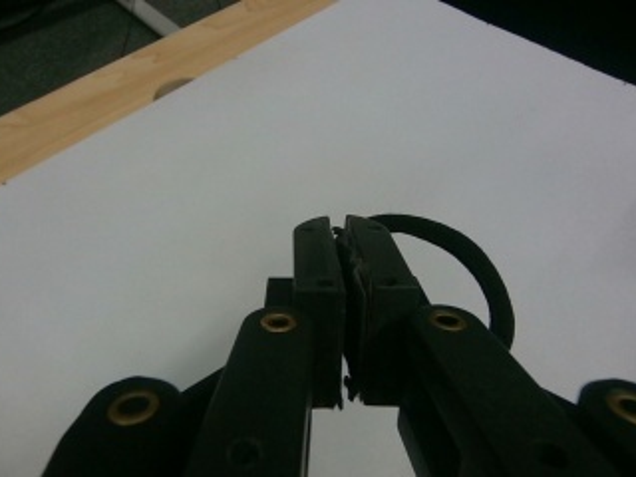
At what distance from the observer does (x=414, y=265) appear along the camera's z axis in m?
0.254

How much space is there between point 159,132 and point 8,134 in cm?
13.2

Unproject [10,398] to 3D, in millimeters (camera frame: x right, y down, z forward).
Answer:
(-149, 77, 200)

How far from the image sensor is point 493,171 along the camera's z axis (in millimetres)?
299

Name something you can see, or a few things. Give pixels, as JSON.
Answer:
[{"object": "thin black ring", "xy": [485, 269]}]

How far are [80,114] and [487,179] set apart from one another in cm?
31.9

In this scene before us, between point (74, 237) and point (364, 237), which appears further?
point (74, 237)

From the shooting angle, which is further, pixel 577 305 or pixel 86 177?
pixel 86 177

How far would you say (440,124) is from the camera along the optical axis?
0.324 meters

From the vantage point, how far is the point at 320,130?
31.4 centimetres

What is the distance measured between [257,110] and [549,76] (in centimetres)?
24.1

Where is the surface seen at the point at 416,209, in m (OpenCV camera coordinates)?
(0.062, -0.018, 0.277)

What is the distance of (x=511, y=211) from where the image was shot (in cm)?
28.0

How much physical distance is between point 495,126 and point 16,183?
0.337 metres

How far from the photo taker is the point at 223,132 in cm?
30.9

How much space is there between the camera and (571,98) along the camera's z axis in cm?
34.6

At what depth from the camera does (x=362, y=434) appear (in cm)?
20.1

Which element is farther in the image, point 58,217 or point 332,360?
point 58,217
